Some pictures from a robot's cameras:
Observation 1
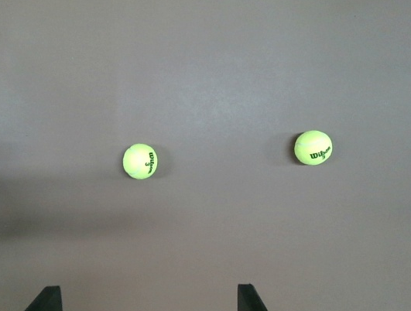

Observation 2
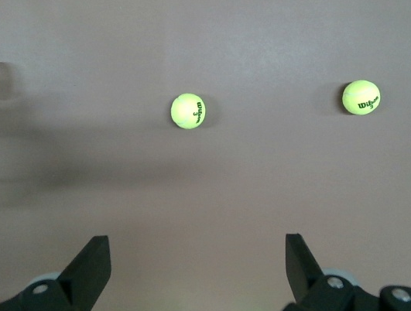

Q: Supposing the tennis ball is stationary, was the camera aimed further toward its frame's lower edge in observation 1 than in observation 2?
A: No.
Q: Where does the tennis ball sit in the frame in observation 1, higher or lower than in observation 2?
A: Lower.
